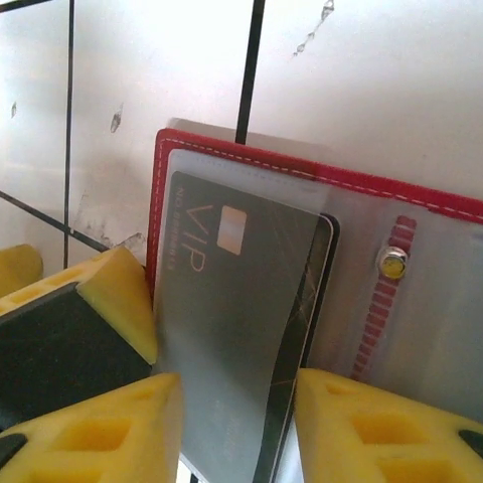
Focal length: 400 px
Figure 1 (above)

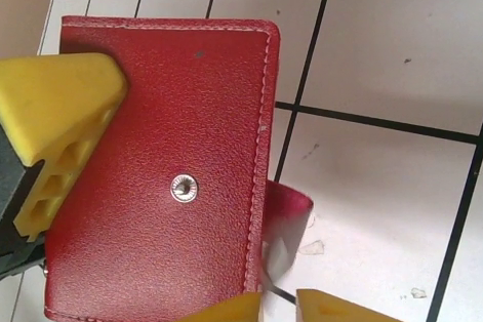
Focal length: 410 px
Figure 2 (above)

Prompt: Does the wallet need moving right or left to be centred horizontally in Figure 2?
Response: Right

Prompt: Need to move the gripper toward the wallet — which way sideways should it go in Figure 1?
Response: Right

